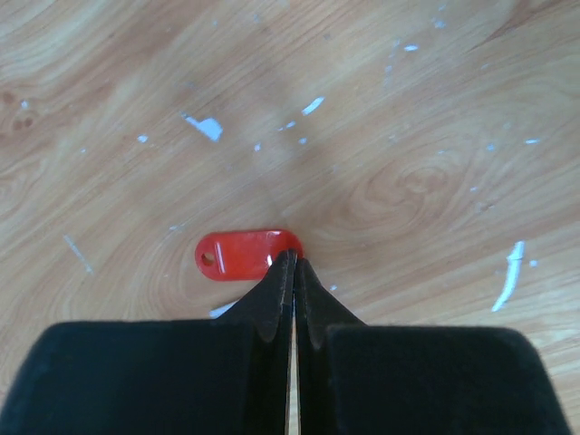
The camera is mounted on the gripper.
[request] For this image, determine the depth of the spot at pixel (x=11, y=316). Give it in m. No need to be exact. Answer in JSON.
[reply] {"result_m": 0.19}
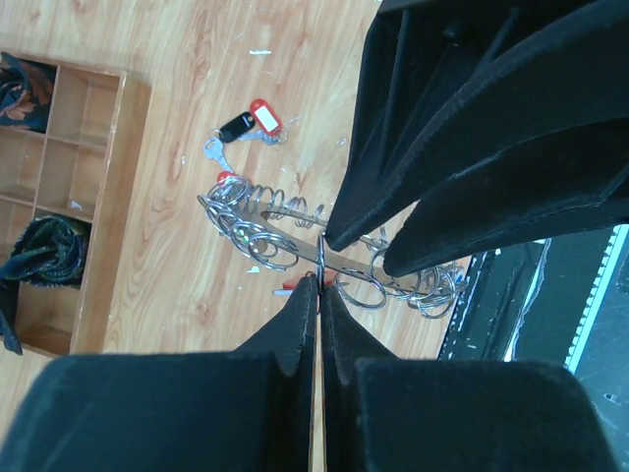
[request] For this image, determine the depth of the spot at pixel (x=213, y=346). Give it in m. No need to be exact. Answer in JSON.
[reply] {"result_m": 0.46}
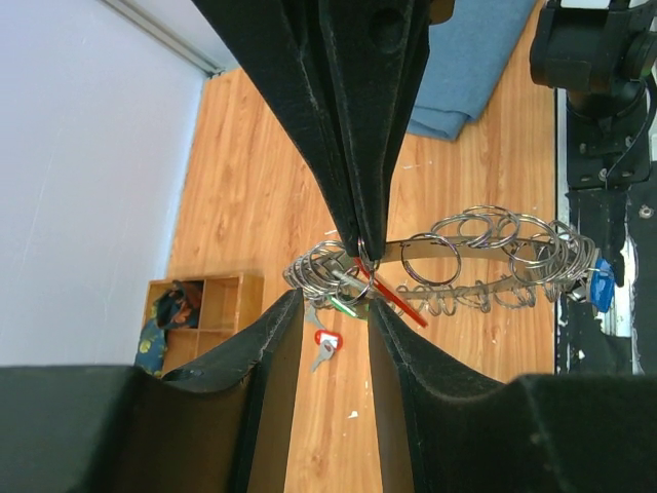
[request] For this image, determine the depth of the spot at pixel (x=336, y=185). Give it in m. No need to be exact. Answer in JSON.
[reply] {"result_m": 0.12}
